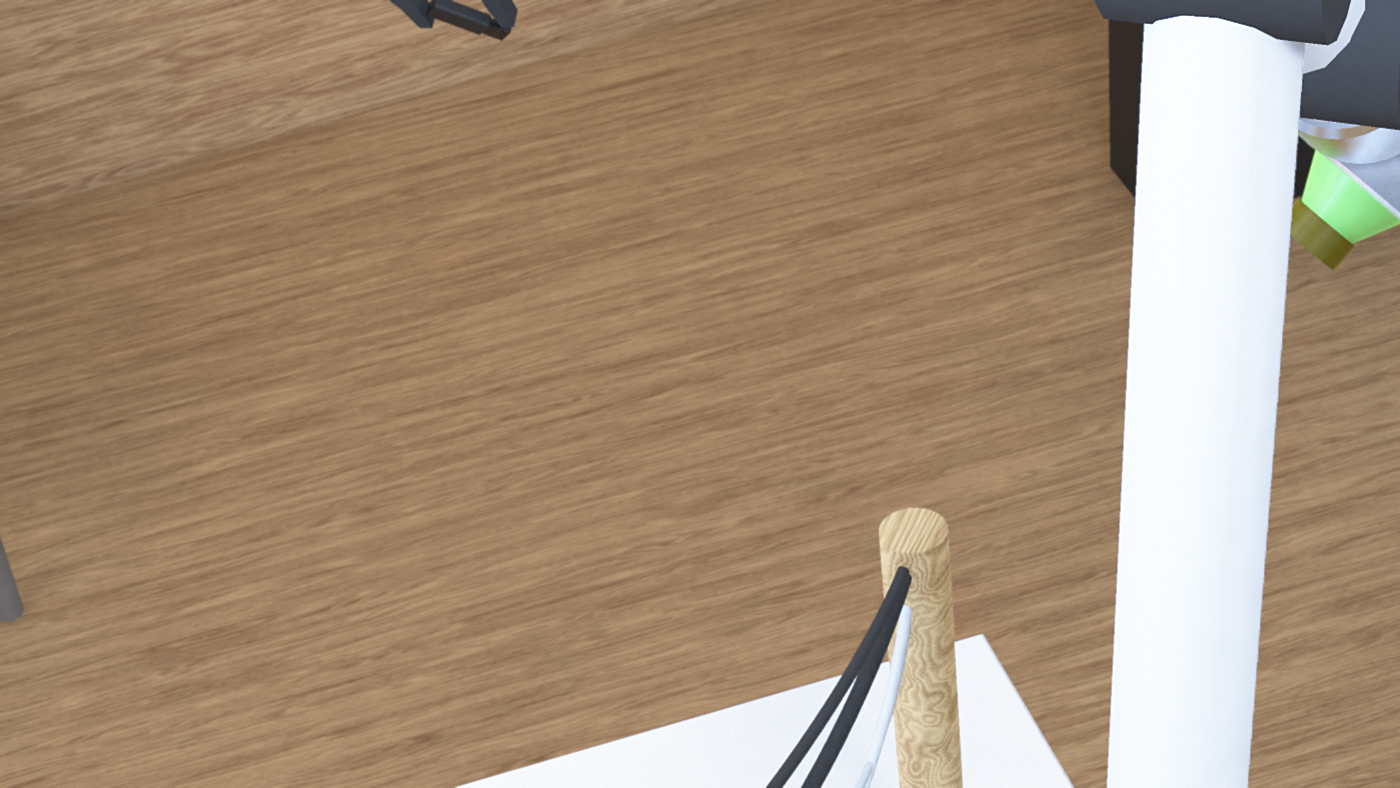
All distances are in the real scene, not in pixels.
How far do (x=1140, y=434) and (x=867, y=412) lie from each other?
2.095m

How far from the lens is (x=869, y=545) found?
2.782m

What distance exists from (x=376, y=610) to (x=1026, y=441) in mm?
670

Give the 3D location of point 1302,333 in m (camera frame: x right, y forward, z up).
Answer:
(0.625, 2.978, 0.063)

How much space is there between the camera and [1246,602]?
871 millimetres

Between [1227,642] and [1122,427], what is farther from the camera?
[1122,427]

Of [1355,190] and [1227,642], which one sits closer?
[1227,642]

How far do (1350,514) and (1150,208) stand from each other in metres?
2.003

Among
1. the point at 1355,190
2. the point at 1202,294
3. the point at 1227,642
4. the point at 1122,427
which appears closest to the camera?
the point at 1202,294

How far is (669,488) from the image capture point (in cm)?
288.0

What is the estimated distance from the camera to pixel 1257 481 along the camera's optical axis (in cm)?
85.2

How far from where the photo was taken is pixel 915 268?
313.5 centimetres

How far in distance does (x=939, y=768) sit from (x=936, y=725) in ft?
0.087

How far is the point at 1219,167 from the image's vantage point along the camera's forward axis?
797mm

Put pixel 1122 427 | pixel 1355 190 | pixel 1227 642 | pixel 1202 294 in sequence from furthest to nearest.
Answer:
pixel 1122 427 → pixel 1355 190 → pixel 1227 642 → pixel 1202 294

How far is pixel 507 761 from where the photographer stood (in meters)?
2.598

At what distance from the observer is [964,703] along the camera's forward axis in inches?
57.49

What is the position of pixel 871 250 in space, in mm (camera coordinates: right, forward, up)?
(189, 3170, 159)

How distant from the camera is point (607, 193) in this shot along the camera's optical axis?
3.311m

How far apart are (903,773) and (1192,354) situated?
0.490 m

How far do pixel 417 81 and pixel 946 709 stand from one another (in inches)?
93.09

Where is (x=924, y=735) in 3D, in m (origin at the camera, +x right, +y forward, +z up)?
(0.098, 1.256, -0.149)
